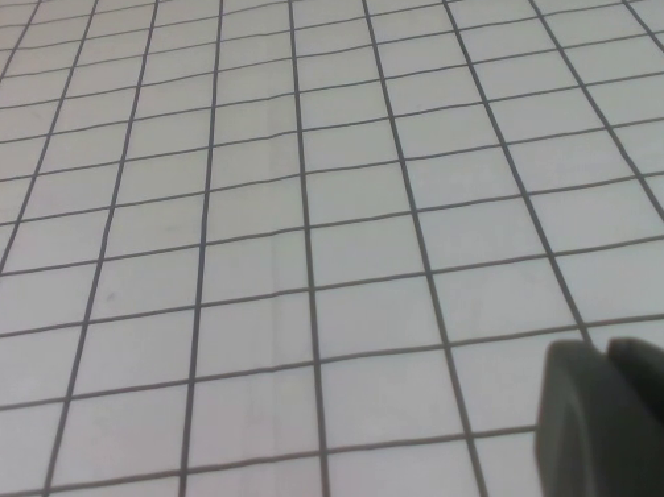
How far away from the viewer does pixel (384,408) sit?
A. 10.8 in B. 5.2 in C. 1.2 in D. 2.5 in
A. 10.8 in
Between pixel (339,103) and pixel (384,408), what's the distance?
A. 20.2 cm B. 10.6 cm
A. 20.2 cm
